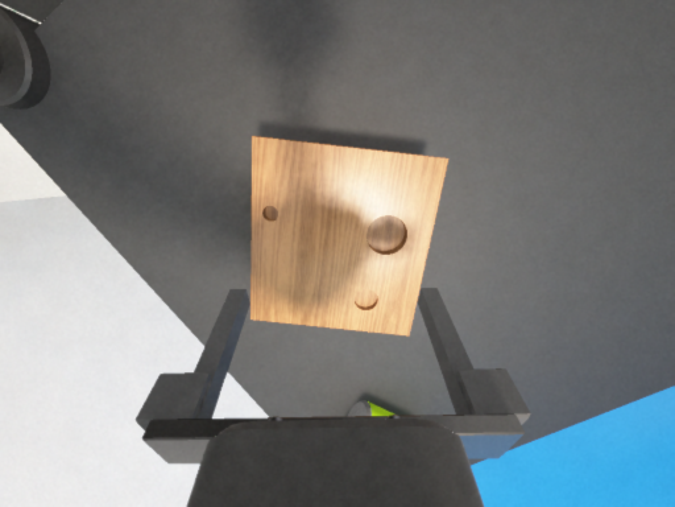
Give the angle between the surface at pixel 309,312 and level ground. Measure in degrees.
0
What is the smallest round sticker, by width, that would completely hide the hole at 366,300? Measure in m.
0.023
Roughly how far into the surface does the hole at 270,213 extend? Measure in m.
0.009
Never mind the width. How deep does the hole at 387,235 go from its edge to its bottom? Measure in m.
0.012
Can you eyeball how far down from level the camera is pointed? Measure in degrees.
72
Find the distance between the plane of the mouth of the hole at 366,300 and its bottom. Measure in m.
0.007
